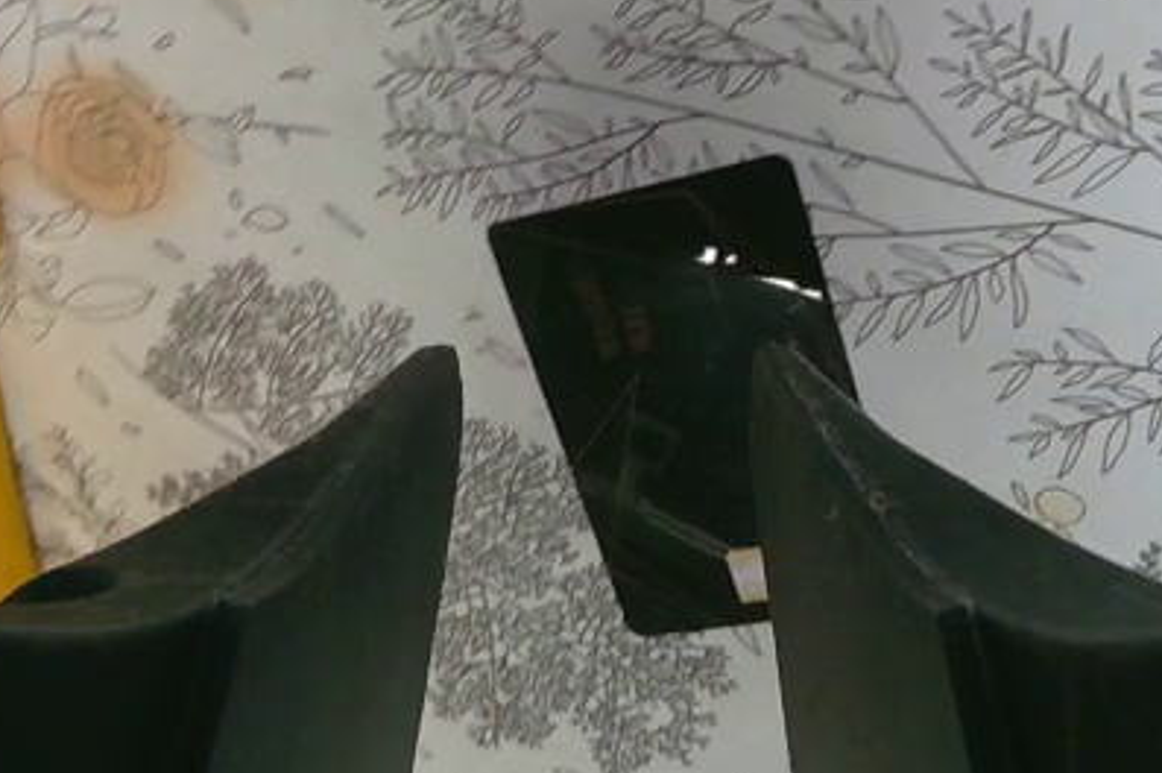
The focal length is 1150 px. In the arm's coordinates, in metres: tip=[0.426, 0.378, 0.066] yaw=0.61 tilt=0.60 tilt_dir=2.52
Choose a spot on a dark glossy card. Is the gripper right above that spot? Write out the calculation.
Dark glossy card: at (654, 291)
Spot straight below the gripper: (666, 261)
Offset right in the image: about -0.003 m
Offset up in the image: about -0.005 m
Image right, in the arm's axes = (cos(yaw), sin(yaw)) = (cos(0.61), sin(0.61)) = (0.820, 0.573)
Image up, in the arm's axes = (-sin(yaw), cos(yaw)) = (-0.573, 0.820)
Move = offset right * image right + offset up * image up = -0.003 * (0.820, 0.573) + (-0.005) * (-0.573, 0.820) = (0.000, -0.006) m
New position = tip + move = (0.426, 0.378) + (0.000, -0.006) = (0.426, 0.372) m
Length of the move = sqrt(0.000^2 + (-0.006)^2) = 0.006 m
Lined up (within 0.02 m)? 0.006 < 0.02, so yes
